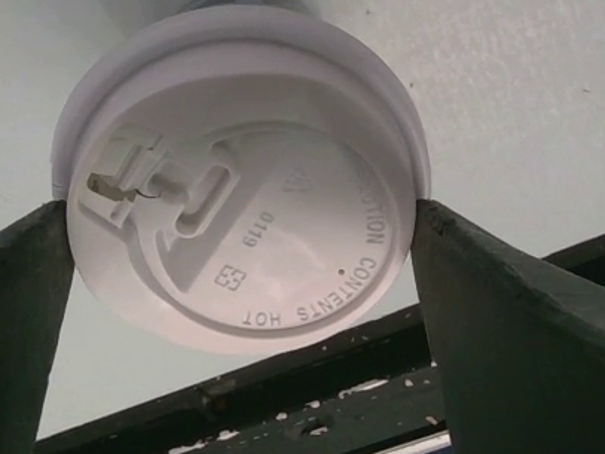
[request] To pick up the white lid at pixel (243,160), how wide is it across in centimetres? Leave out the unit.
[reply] 8.5
